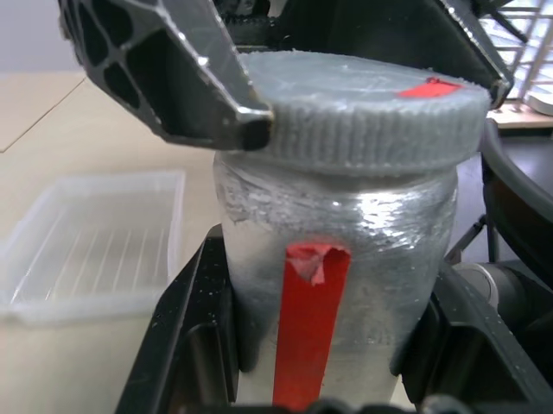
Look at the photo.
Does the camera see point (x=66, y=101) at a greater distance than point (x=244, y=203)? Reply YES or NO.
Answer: YES
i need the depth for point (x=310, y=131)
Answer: around 0.052 metres
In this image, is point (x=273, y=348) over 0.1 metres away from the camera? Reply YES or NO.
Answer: NO
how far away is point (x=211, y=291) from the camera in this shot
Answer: around 0.063 metres
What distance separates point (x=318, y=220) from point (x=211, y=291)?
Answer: around 0.025 metres
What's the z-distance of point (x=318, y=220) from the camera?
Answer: around 0.053 metres
